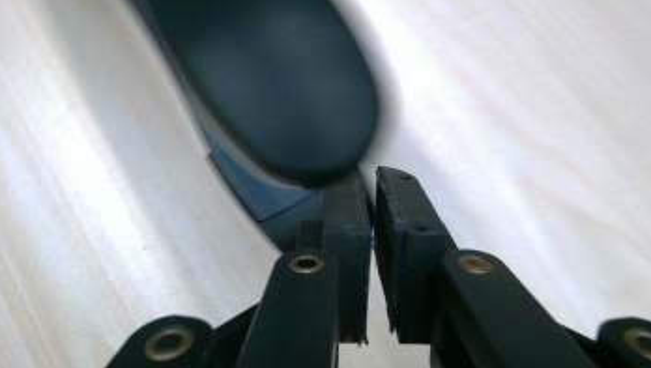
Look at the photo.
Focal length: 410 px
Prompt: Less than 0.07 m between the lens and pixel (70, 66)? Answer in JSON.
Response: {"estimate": false}

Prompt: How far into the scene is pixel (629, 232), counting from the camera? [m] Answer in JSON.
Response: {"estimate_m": 0.168}

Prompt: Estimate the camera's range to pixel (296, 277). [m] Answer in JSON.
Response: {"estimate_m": 0.068}

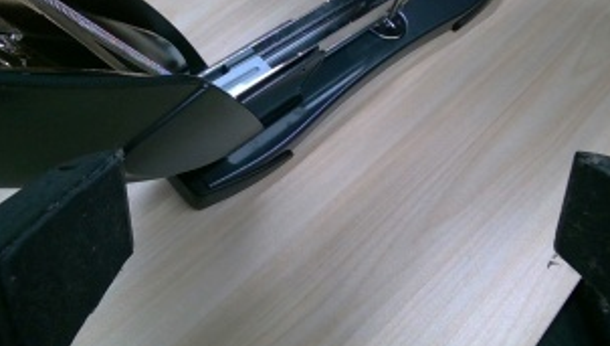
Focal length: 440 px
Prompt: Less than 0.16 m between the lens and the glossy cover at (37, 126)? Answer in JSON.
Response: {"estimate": true}

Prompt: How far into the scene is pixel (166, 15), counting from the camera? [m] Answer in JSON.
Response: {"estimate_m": 0.231}

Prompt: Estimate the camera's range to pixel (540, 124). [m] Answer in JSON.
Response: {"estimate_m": 0.239}

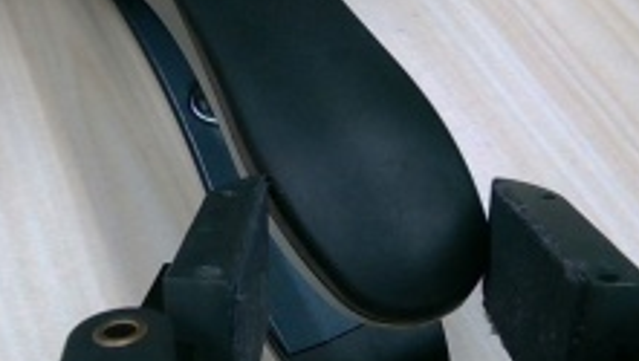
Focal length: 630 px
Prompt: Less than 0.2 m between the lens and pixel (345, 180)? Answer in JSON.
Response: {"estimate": true}

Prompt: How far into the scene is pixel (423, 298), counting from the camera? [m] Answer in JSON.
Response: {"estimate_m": 0.097}

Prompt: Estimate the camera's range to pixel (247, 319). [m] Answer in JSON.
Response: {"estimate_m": 0.080}

